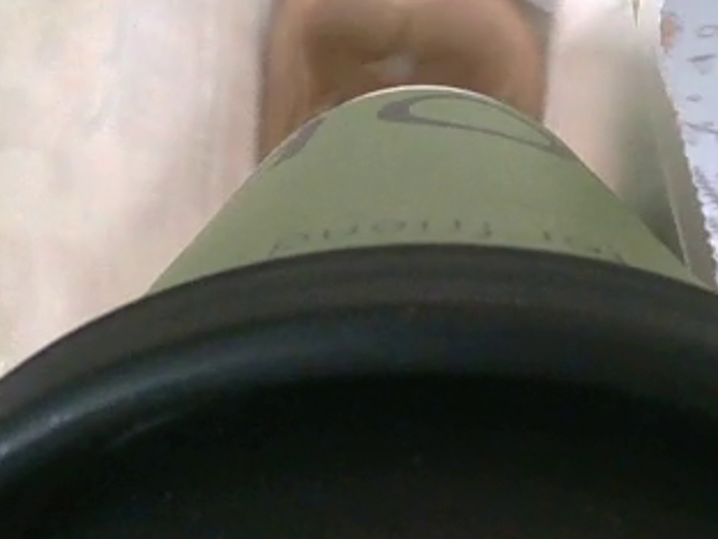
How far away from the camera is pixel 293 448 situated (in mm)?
60

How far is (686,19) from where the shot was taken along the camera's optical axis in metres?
0.369

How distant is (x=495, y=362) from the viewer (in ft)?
0.186

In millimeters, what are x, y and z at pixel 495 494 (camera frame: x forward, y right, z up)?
(56, 9, -14)

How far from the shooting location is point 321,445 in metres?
0.060

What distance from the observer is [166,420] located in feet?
0.203

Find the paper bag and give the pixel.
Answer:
(19, 134)

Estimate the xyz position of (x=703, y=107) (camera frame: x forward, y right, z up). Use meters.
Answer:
(0.367, 0.142, 0.067)

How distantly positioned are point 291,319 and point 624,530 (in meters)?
0.025

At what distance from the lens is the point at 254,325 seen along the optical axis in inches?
2.28

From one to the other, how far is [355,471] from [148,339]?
0.016 meters

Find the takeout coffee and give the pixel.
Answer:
(410,238)

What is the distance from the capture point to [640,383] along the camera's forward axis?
5.7cm

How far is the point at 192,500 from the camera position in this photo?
60 millimetres

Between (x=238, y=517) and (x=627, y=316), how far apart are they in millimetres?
28
